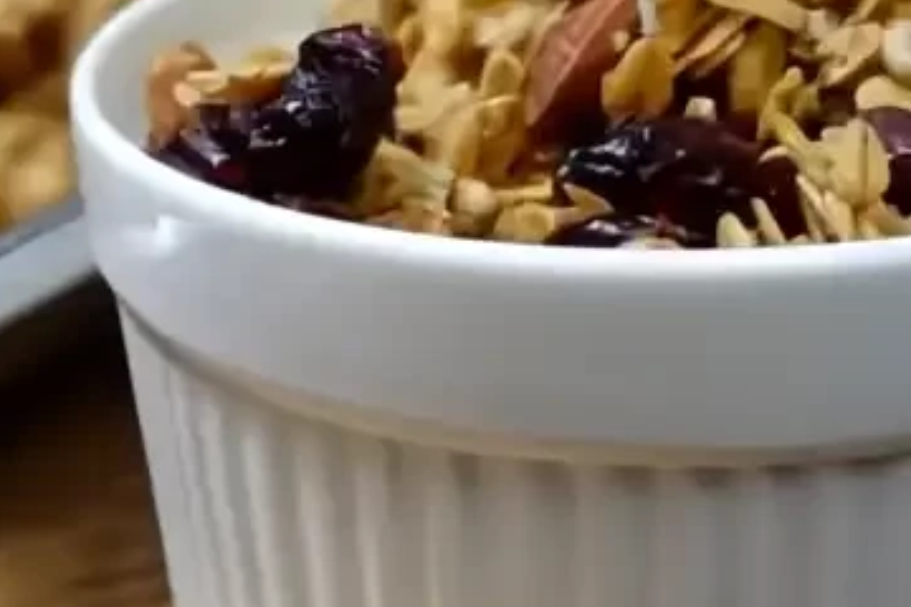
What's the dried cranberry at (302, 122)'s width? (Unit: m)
0.011 meters

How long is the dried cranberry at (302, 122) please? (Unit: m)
0.020 meters

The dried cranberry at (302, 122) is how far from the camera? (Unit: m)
0.311 meters

